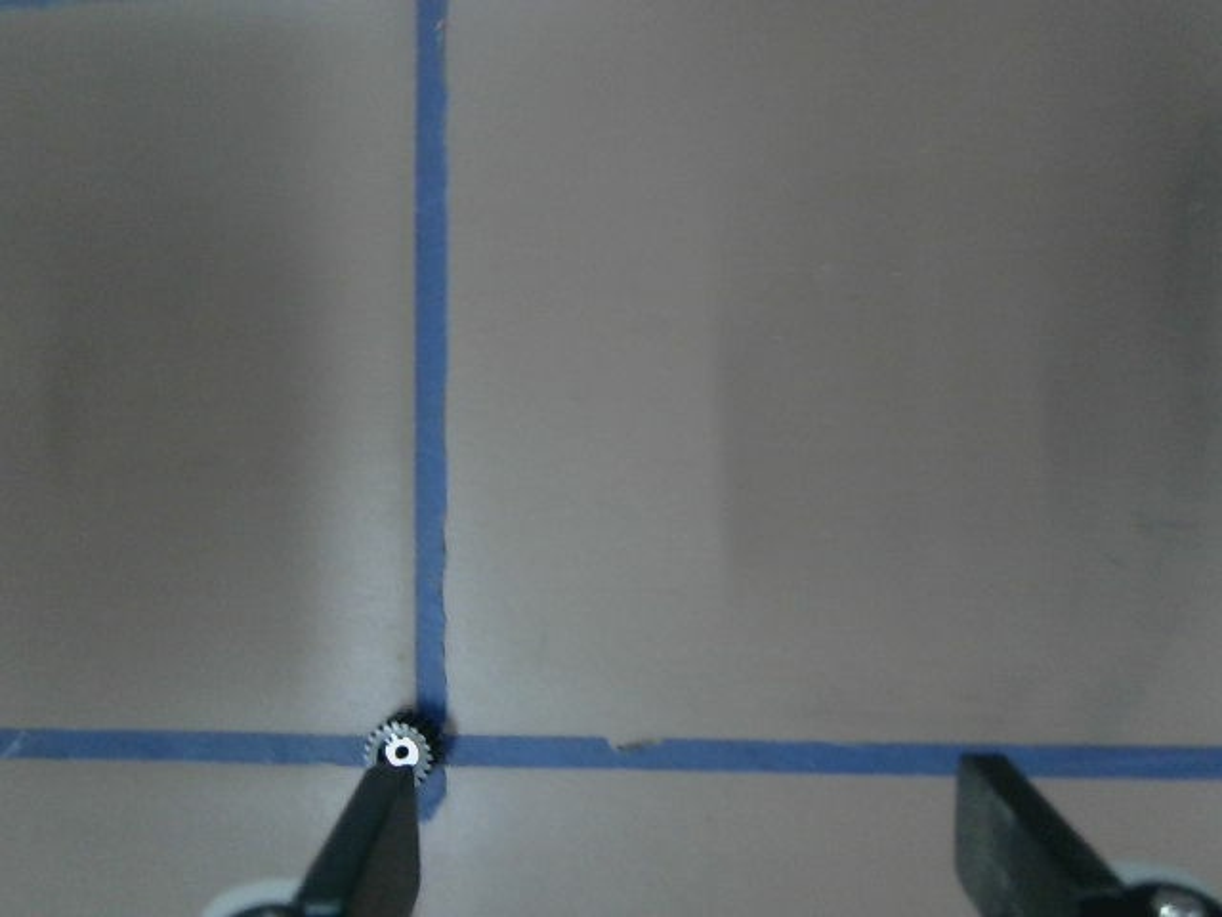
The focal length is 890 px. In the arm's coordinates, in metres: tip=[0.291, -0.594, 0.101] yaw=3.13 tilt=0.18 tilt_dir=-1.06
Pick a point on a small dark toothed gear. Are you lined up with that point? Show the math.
Small dark toothed gear: at (405, 740)
Where the gripper would land: (688, 664)
Error right in the picture ≈ -0.087 m
Error up in the picture ≈ -0.022 m
Picture right, in the arm's axes = (cos(yaw), sin(yaw)) = (cos(3.13), sin(3.13)) = (-1.000, 0.012)
Picture up, in the arm's axes = (-sin(yaw), cos(yaw)) = (-0.012, -1.000)
Move = error right · picture right + error up · picture up = -0.087 · (-1.000, 0.012) + (-0.022) · (-0.012, -1.000) = (0.087, 0.021) m
New position = tip + move = (0.291, -0.594) + (0.087, 0.021) = (0.378, -0.573) m
Length of the move = √(0.087² + 0.021²) = 0.089 m
Lined up (within 0.02 m)? 0.089 ≥ 0.02, so no
